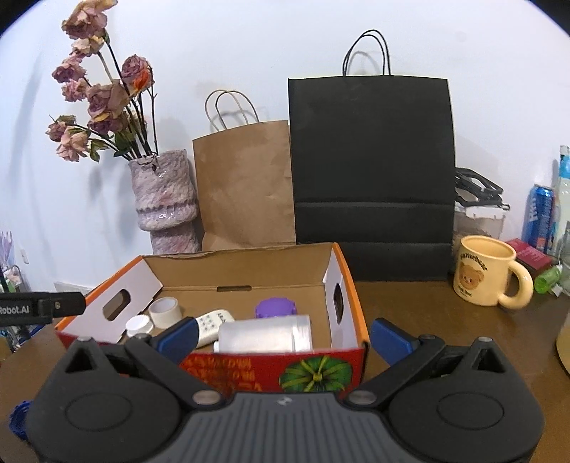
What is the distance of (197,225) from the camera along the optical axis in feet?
1.822

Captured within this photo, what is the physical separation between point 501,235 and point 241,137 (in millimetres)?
577

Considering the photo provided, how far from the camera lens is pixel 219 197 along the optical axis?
1.584 feet

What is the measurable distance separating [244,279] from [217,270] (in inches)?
1.77

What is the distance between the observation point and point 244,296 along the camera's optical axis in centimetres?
40.1

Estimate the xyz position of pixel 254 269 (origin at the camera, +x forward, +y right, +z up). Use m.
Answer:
(0.409, -0.048, -0.019)

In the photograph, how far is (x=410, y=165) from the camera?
33.9cm

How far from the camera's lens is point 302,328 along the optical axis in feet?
0.720

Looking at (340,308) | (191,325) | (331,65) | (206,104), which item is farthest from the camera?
(206,104)

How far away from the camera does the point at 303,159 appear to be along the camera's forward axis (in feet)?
1.241

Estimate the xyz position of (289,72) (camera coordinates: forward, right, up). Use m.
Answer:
(0.417, 0.006, 0.352)

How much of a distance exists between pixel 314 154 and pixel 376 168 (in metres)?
0.094

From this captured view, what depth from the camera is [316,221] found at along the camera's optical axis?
40.6 centimetres

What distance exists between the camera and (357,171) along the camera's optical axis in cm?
36.5

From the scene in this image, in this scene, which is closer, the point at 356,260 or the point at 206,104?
the point at 356,260

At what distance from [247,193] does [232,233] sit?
8.3 centimetres

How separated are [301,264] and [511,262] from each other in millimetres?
317

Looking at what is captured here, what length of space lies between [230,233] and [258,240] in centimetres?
6.2

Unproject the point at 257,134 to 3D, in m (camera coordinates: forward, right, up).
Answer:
(0.427, -0.051, 0.216)

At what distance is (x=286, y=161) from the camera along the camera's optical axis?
1.426ft

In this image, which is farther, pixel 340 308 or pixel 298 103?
pixel 298 103

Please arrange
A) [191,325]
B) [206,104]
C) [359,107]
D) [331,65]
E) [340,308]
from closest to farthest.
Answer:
[191,325] → [340,308] → [359,107] → [331,65] → [206,104]
